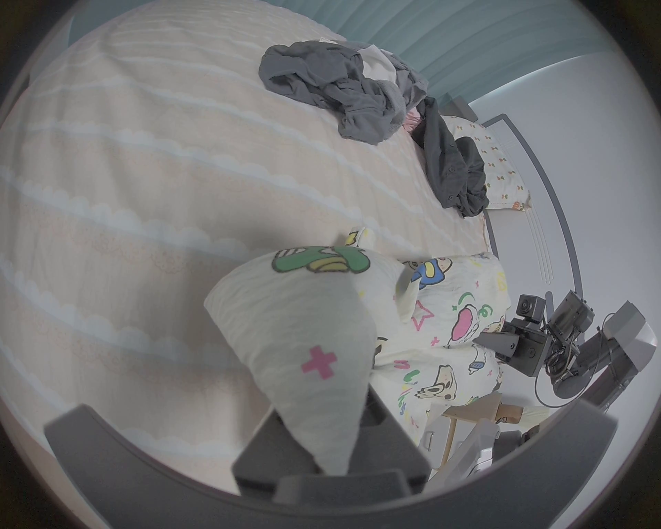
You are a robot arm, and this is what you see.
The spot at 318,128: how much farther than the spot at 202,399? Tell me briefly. 4.5 in farther.
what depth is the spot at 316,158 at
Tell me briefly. Its depth is about 7.5 in.
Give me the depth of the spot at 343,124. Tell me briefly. Somewhere near 8.8 in.
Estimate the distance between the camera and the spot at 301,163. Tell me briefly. 6.9 in.
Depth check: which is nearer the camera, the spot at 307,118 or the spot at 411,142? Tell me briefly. Pretty sure it's the spot at 307,118.
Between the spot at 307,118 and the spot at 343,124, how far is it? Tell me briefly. 2.3 in or so.
